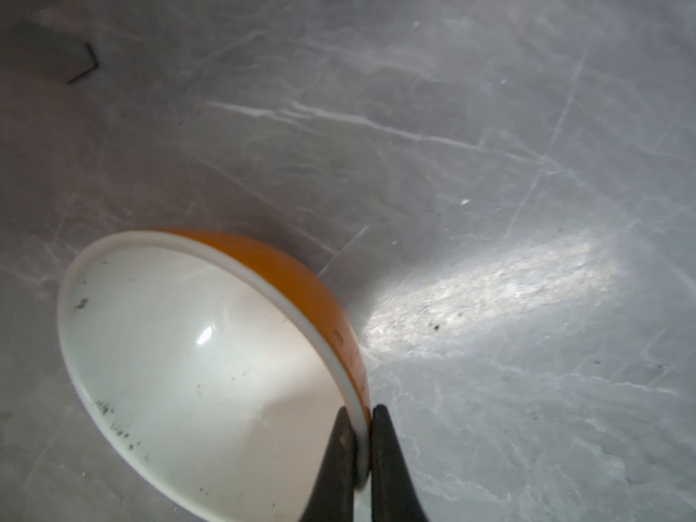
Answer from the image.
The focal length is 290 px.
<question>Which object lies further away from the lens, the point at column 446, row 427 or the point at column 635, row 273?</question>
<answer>the point at column 446, row 427</answer>
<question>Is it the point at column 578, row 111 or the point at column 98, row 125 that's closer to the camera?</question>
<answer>the point at column 578, row 111</answer>
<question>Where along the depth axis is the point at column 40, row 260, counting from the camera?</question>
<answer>7.0 in</answer>
